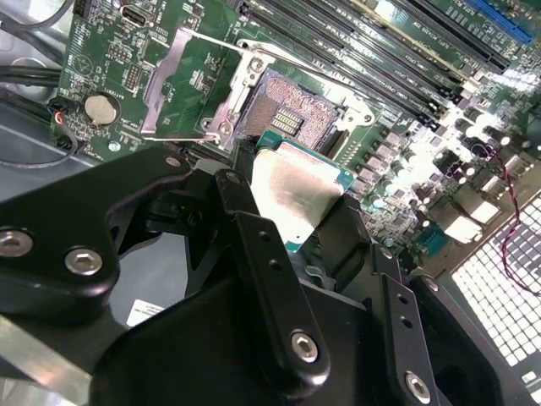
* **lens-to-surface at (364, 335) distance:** 9 centimetres
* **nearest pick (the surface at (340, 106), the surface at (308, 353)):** the surface at (308, 353)
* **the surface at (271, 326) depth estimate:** 6 centimetres
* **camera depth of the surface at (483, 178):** 24 centimetres
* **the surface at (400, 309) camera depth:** 9 centimetres
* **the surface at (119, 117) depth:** 22 centimetres
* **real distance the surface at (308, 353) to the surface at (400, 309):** 4 centimetres
